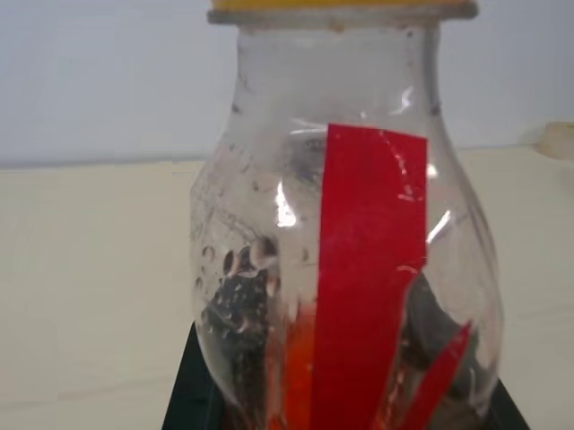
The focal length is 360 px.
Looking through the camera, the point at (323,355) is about 6.5 centimetres away.
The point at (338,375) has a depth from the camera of 6.1 centimetres.
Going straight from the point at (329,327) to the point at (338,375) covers 1.3 centimetres.
